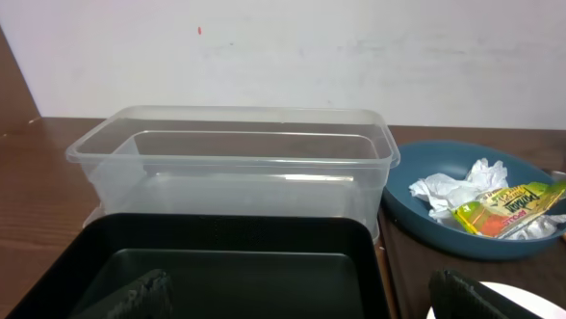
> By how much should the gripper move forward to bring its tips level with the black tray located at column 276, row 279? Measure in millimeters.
150
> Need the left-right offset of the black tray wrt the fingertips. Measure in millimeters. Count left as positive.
21
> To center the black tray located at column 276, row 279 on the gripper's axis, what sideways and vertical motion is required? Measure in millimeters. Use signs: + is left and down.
[21, 147]
